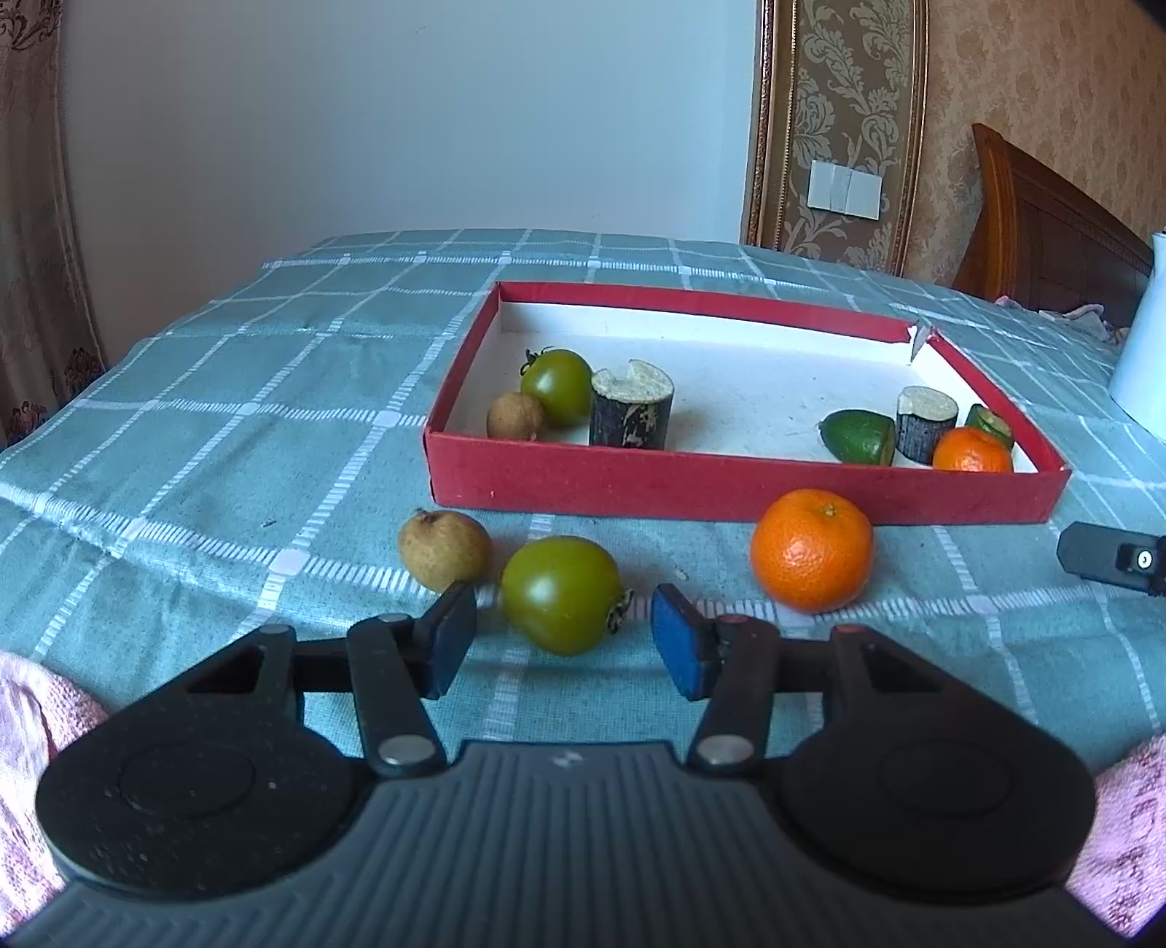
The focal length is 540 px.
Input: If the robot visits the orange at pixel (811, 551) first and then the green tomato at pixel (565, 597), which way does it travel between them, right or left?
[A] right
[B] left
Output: B
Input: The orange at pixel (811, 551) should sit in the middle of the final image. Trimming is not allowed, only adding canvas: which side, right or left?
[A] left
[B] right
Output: B
